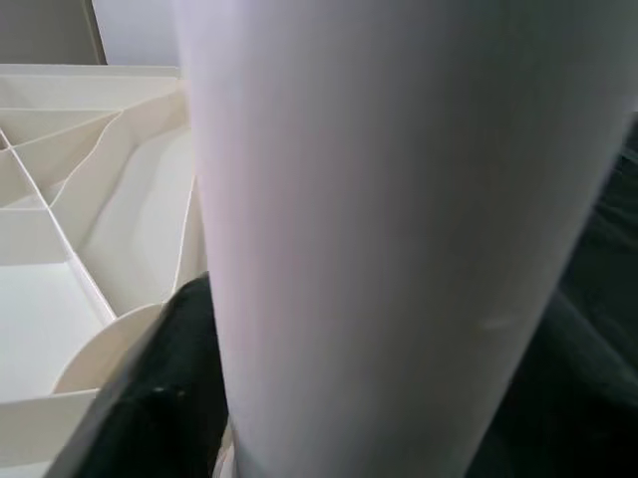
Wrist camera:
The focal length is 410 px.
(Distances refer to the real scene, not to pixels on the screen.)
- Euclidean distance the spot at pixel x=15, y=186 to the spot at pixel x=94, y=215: 67 millimetres.
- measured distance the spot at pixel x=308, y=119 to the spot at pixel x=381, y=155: 9 millimetres.
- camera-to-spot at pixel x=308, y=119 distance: 45 millimetres.
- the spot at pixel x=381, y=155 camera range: 46 millimetres.
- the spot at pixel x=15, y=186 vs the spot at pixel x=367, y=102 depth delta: 199 millimetres.
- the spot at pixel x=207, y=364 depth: 60 millimetres.
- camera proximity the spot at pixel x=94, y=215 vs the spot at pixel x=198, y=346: The spot at pixel x=198, y=346.
